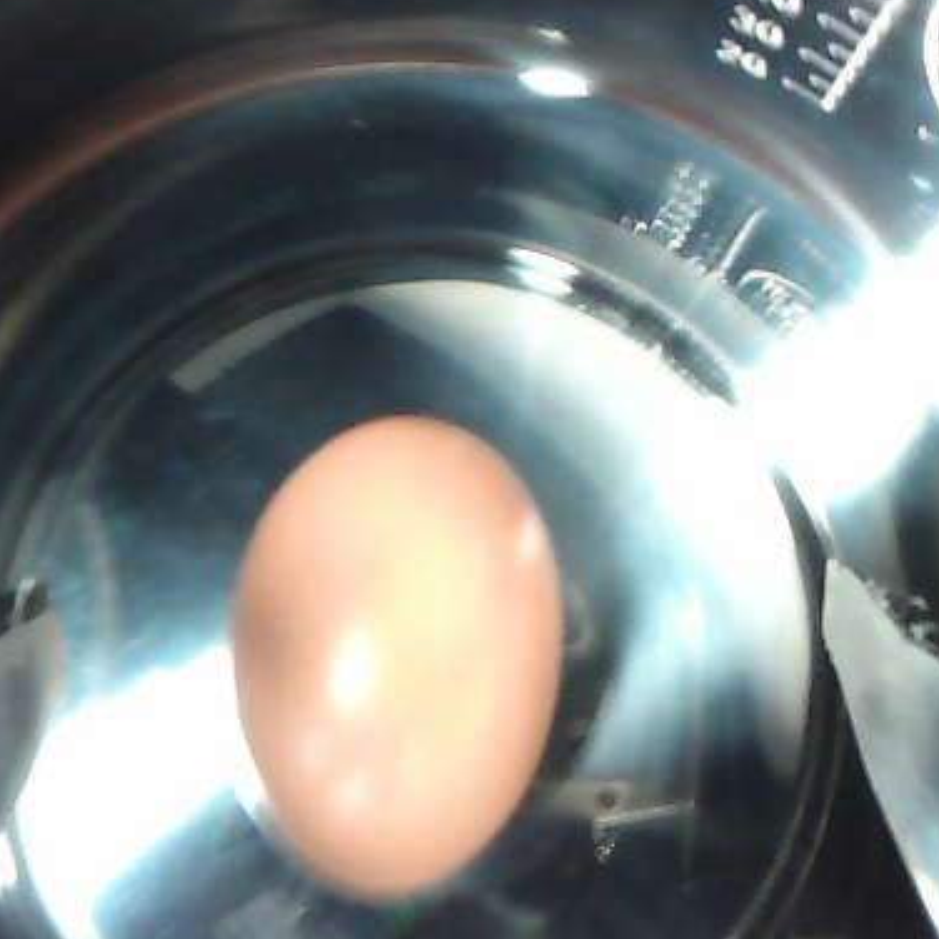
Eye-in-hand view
In reality, the egg at (390, 653) is 3.9 cm wide.
Measured end to end, the egg at (390, 653) is approximately 5.7 cm.
The picture puts the egg at (390, 653) at a depth of 12.5 cm.
